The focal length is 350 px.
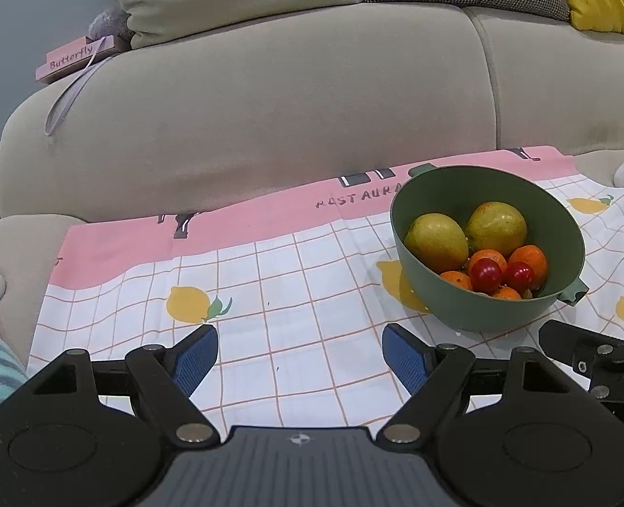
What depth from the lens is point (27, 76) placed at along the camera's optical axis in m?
0.524

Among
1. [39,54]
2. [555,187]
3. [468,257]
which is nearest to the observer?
[468,257]

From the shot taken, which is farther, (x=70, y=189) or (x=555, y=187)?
(x=70, y=189)

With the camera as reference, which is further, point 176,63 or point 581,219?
point 176,63

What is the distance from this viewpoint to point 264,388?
0.949 ft

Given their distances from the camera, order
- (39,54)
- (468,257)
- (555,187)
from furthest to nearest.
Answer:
(39,54) > (555,187) > (468,257)

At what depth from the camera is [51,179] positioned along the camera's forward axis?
0.495 metres

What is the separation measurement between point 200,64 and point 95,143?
218mm

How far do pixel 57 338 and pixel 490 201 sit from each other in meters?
0.565

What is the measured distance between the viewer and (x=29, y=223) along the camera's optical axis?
48.2 cm

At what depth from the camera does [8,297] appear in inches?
14.23

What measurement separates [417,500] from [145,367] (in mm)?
74

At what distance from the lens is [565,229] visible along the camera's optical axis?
29.3 cm

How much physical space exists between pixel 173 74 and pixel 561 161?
664mm

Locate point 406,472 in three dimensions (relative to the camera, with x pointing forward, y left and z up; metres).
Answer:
(0.052, -0.017, -0.038)

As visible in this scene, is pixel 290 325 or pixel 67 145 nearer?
pixel 290 325

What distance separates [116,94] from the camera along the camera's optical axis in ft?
1.541

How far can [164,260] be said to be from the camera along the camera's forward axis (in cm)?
43.2

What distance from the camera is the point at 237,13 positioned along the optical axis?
474 millimetres

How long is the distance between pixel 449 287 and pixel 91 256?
49.3 cm

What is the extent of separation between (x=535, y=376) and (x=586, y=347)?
0.192ft

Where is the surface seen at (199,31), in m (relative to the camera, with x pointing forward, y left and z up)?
(0.485, 0.185, 0.370)

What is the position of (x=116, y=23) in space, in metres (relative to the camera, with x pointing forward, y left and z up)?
(0.476, 0.359, 0.424)
